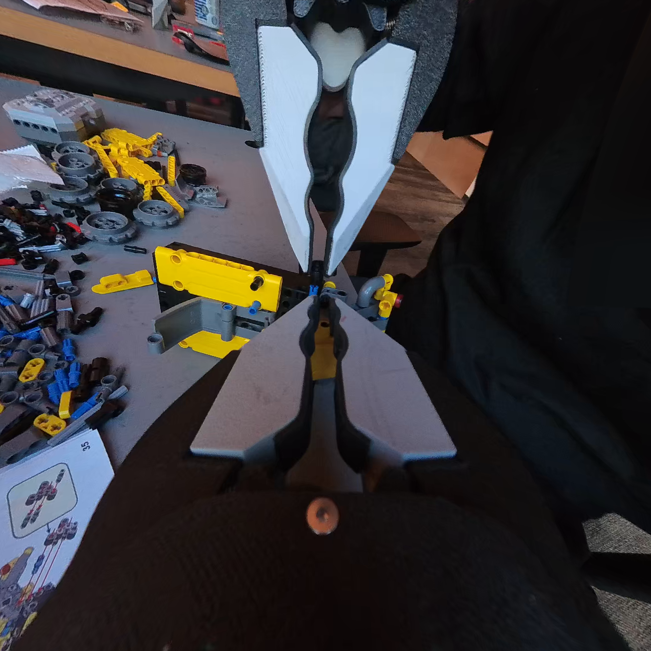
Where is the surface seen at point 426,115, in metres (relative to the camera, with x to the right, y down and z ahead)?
(0.112, -0.234, 0.304)

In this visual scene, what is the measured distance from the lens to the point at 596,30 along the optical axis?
0.18 metres

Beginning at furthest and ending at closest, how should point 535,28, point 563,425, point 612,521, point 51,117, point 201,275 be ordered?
1. point 612,521
2. point 51,117
3. point 535,28
4. point 563,425
5. point 201,275

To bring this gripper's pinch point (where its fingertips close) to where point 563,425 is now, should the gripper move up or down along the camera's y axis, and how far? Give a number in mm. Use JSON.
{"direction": "down", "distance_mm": 90}

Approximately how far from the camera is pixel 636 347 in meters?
0.17

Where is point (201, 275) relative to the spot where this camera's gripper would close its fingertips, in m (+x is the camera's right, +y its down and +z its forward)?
(-0.069, -0.013, 0.001)

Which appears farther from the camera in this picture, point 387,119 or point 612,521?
point 612,521

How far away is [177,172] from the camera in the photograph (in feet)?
1.17

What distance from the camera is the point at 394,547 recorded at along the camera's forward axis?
0.05 meters

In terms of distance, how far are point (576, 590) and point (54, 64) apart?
772 millimetres

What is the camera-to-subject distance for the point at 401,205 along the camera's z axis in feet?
7.67

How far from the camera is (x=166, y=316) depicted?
0.465ft

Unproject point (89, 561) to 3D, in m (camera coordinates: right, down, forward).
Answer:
(-0.041, 0.041, 0.047)

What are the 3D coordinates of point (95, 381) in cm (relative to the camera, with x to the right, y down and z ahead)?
(-13.3, 3.3, 15.8)

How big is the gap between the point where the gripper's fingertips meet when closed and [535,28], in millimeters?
300

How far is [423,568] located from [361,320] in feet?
0.26

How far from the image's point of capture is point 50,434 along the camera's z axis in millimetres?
139

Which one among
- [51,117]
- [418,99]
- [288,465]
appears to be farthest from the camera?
[51,117]

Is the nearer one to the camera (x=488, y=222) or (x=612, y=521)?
(x=488, y=222)

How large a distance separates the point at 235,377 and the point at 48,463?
4.96 inches

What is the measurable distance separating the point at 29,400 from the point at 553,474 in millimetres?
358

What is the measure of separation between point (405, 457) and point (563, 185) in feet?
0.78

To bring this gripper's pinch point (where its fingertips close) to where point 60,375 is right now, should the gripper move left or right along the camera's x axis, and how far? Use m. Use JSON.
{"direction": "left", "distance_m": 0.151}

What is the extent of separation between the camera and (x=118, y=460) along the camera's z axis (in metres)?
0.14

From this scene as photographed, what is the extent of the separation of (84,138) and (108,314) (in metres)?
0.29

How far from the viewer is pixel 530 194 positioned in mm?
208

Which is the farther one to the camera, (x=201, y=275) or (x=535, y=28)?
(x=535, y=28)
